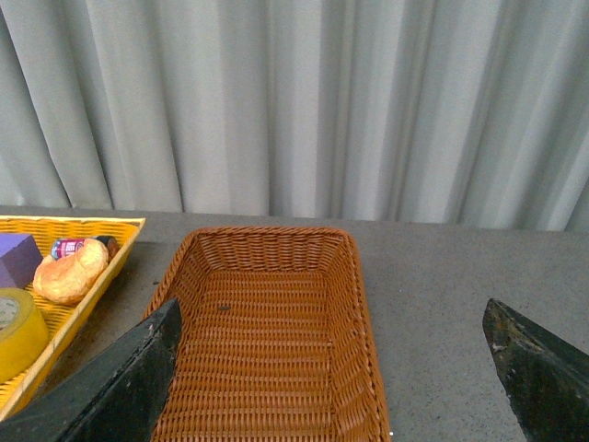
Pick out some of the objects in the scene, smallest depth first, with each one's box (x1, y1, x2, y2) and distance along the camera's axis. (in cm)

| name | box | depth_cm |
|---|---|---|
| yellow tape roll | [0, 288, 49, 383] | 39.1 |
| brown wicker basket | [145, 227, 390, 442] | 42.1 |
| yellow plastic basket | [0, 215, 144, 421] | 45.3 |
| orange plush toy | [33, 238, 109, 305] | 45.7 |
| purple box | [0, 233, 42, 288] | 50.1 |
| white curtain | [0, 0, 589, 231] | 59.8 |

